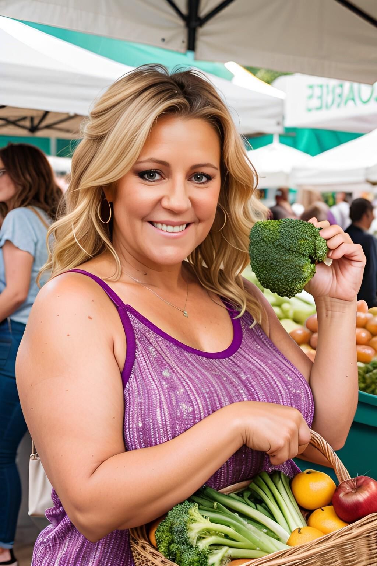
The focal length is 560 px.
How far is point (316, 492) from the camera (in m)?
1.41
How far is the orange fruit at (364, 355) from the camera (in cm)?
312.1
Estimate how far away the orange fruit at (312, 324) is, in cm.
344.5
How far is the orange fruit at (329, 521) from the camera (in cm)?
130.4
